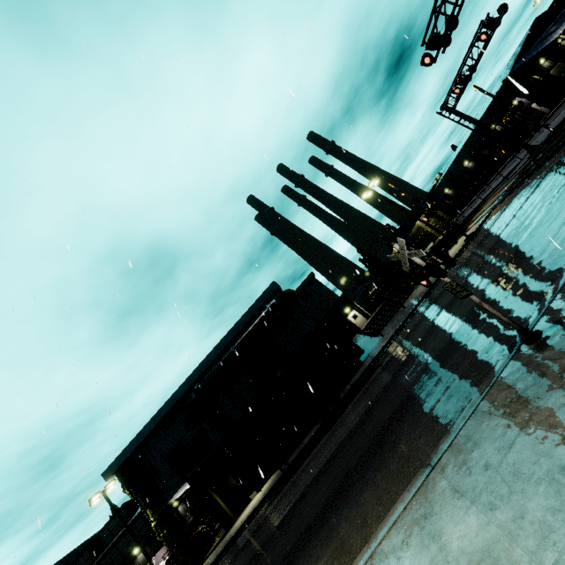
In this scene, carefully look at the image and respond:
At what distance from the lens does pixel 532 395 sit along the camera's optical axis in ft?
13.0

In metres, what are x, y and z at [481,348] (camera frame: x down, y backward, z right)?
(1.65, -7.08, 4.99)

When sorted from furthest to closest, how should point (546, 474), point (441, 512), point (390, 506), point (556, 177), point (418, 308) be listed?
point (418, 308)
point (556, 177)
point (390, 506)
point (441, 512)
point (546, 474)

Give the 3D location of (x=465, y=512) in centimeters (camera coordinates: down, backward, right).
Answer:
(287, -353, 229)

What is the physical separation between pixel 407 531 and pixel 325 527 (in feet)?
14.8

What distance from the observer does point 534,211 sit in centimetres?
1188

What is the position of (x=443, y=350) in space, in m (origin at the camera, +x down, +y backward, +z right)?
(2.27, -9.38, 5.35)

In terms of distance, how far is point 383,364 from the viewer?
55.7ft

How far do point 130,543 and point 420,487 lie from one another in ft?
136

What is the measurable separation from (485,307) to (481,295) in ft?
19.7

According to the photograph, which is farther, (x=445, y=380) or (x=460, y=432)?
(x=445, y=380)

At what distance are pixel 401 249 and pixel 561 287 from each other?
3.01 meters

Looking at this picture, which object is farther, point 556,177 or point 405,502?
point 556,177

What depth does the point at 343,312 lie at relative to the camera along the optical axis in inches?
1556

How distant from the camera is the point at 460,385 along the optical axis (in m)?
6.66

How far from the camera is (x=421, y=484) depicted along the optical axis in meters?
4.71

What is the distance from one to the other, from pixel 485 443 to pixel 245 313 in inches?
896

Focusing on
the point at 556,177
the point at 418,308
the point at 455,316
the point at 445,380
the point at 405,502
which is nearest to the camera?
the point at 405,502

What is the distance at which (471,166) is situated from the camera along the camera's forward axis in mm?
56625

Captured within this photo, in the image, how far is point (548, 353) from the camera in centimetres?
429

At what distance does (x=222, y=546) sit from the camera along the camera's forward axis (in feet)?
61.7

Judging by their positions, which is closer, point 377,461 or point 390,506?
point 390,506

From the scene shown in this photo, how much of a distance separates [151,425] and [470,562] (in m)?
26.8
